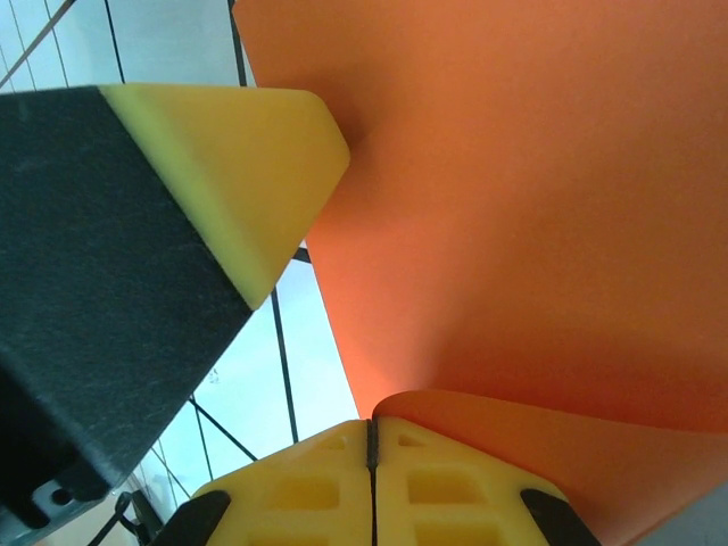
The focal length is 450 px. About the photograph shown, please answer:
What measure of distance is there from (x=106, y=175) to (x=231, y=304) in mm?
24

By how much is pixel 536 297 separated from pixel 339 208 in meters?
0.051

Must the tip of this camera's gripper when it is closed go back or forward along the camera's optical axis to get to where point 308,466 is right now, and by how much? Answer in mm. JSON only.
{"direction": "back", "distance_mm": 23}

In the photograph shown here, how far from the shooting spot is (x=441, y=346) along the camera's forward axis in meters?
0.093

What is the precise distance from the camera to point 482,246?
80mm

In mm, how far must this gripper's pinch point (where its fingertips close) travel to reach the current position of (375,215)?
48

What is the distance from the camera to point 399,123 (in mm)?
86

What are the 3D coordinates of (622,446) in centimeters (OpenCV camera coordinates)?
(3.8, 2.5, 6.5)

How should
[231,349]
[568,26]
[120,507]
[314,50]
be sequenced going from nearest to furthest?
[568,26], [314,50], [231,349], [120,507]

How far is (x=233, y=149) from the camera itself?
6.6 cm

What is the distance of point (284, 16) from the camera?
102mm

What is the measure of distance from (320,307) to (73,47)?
21.5 centimetres

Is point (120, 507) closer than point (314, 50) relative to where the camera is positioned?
No

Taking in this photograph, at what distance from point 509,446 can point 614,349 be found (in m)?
0.023

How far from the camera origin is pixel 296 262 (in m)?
0.127

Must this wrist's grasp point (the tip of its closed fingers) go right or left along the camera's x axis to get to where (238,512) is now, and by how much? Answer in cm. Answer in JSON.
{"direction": "left", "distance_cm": 1.9}

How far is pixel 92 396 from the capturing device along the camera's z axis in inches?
2.43

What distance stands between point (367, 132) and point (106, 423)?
0.070 meters

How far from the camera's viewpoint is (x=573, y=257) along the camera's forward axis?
6.8cm

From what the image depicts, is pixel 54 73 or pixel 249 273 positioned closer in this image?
pixel 249 273

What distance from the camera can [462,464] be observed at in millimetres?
70

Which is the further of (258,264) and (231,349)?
(231,349)

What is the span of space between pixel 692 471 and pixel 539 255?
36 millimetres

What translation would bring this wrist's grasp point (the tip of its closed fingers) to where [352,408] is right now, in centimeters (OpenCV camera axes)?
(-0.5, 0.2, 3.3)

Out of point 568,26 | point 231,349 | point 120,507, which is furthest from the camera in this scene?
point 120,507

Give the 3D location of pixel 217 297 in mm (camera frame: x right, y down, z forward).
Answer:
(-21, 3, 65)

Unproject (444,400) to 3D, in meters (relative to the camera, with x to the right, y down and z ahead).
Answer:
(0.016, 0.024, 0.086)
